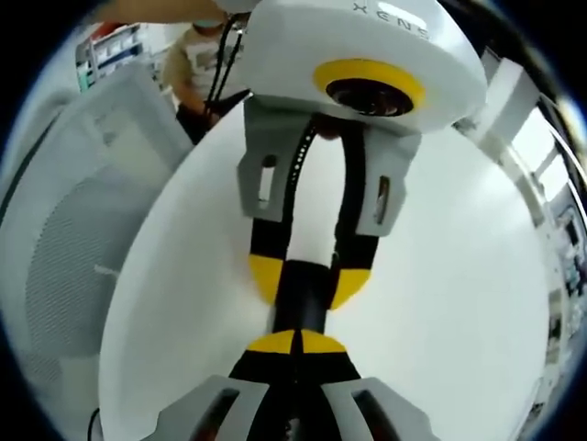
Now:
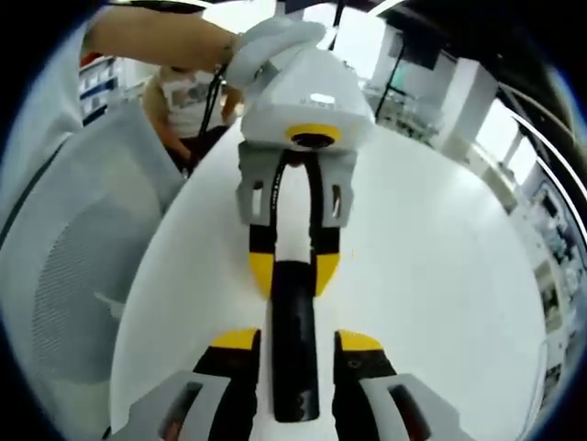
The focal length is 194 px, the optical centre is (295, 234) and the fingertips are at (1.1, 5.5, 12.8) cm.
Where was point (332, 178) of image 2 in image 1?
[381, 166]
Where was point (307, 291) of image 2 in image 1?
[321, 302]
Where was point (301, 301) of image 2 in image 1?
[311, 310]
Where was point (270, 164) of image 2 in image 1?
[290, 134]
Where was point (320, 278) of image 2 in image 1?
[340, 293]
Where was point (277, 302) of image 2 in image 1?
[281, 310]
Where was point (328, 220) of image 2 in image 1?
[366, 225]
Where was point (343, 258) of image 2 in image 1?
[372, 277]
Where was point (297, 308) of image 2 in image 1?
[305, 315]
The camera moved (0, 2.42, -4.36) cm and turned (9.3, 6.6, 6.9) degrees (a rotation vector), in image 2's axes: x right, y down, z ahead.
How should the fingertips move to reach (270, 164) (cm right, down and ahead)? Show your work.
In image 1: (290, 134)
Lens distortion: small
Without the rotation = (290, 134) rotated by (-9.3, -6.6, -6.9) degrees = (259, 173)
Disparity in x = 259 − 270 = -11 px
Pixels from centre = 259 − 295 = -36 px
Depth = (focal length × move right − pixels from centre × move ahead) / disparity = (194 × 0 − (-36) × (-4.36)) / (-11) = (0 − 156.96) / (-11) = -156.96 / (-11) = 14.3 cm
Right of the camera ≈ -2.0 cm
Down from the camera ≈ -5.4 cm
From the fingertips = (right, down, depth) − fingertips = (-2.0, -5.4, 14.3) − (1.1, 5.5, 12.8) = (-3.1, -10.9, 1.5) cm
Would closing now pinch that exact spot? no
